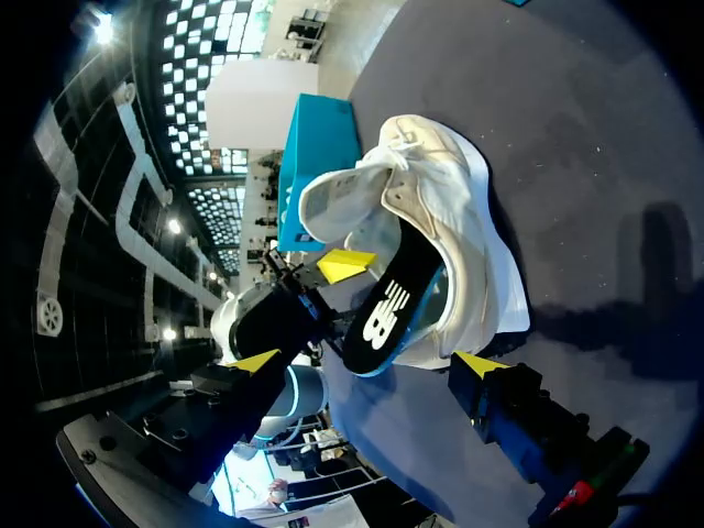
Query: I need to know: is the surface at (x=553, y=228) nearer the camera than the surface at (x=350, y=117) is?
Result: yep
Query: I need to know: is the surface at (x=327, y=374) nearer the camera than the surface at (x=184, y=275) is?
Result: yep
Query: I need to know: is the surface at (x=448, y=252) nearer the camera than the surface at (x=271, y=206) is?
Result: yep
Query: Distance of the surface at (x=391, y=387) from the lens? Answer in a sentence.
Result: It's roughly 0.37 metres from the lens.
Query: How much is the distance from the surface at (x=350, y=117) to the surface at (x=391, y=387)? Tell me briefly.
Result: Around 0.60 metres, point to point.
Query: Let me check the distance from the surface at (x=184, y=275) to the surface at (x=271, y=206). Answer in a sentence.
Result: I get 3.76 metres.
